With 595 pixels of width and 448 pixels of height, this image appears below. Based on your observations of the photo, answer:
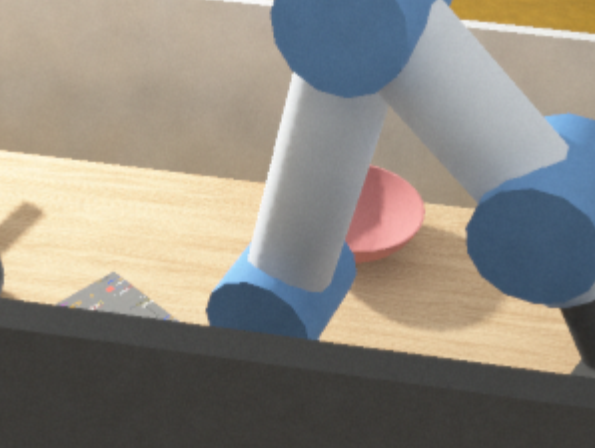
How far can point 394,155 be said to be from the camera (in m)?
1.667

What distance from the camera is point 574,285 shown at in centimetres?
83.6

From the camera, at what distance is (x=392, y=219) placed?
1433mm

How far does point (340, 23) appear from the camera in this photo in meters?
0.782

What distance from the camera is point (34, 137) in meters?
1.728

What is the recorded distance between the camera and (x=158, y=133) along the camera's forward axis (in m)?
1.694

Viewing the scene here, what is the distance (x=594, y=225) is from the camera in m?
0.800

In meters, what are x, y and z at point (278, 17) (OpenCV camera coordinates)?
(-0.014, -0.152, 0.801)

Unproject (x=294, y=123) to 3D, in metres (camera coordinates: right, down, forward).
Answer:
(-0.003, -0.082, 0.877)

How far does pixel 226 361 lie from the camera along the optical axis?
0.500 m

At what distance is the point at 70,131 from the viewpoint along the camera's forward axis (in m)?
1.712

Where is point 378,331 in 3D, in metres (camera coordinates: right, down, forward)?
(0.097, 0.128, 1.285)

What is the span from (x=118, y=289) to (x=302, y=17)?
580mm
